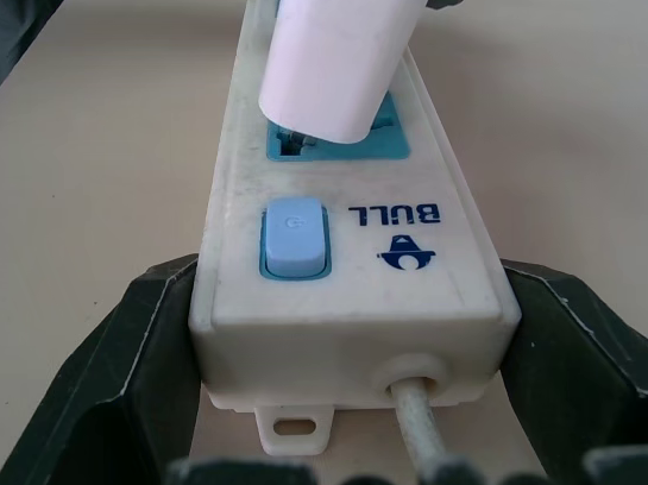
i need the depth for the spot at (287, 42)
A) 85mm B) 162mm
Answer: A
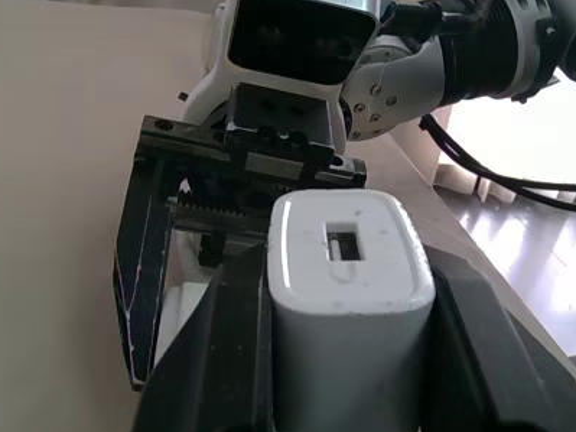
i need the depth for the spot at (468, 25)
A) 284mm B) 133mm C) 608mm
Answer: A
